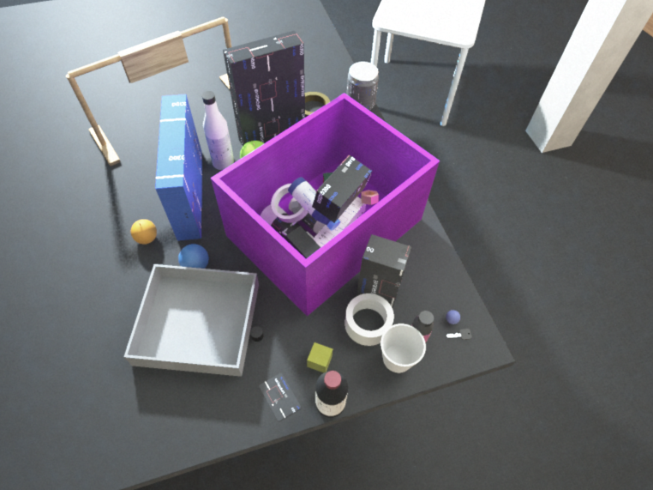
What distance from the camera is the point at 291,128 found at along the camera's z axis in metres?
1.137

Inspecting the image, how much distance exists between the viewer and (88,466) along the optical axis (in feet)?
3.086

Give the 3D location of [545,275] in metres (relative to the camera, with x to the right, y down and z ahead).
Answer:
(0.880, 0.124, 1.982)

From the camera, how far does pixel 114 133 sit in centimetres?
142.0

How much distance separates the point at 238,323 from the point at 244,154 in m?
0.460

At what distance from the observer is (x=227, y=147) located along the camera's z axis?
1.298 m

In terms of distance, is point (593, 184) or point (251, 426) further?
point (593, 184)

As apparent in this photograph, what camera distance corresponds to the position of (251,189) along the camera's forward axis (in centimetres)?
116.2

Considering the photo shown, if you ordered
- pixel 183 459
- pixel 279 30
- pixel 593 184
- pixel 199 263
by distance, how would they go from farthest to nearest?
pixel 593 184
pixel 279 30
pixel 199 263
pixel 183 459

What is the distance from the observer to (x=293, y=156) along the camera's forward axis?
120.1 centimetres

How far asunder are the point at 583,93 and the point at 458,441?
1.500 metres

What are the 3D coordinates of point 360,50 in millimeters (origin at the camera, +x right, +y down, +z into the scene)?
(188, -1081, 2749)

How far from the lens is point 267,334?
3.592 feet

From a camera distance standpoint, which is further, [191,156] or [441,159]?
[441,159]

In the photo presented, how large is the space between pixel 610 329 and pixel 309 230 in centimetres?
132.2

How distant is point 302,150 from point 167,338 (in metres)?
0.541

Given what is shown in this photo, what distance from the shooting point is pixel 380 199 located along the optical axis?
130.5cm
